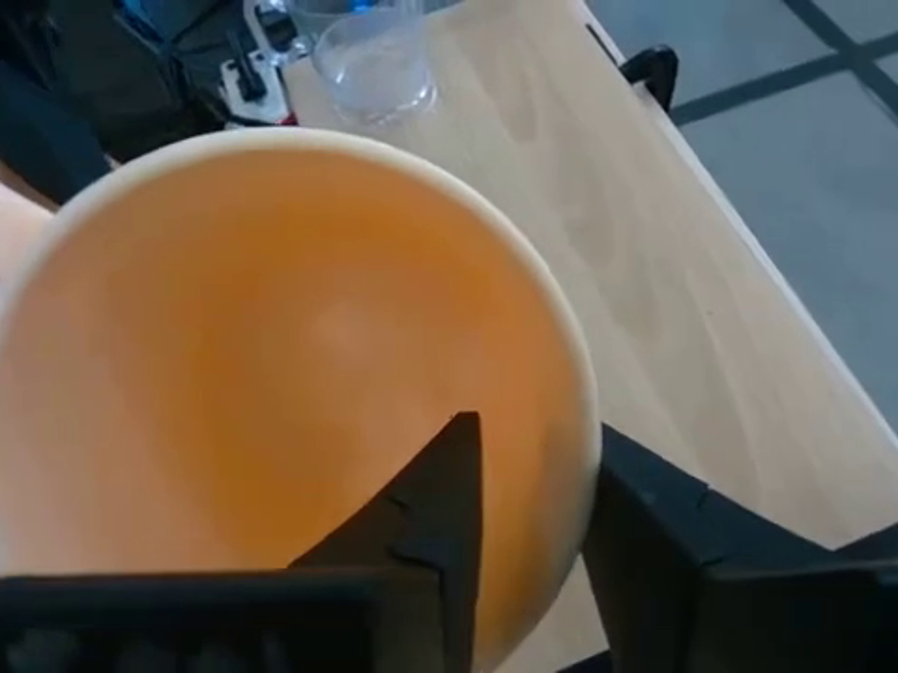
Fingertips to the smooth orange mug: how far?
2.5 in.
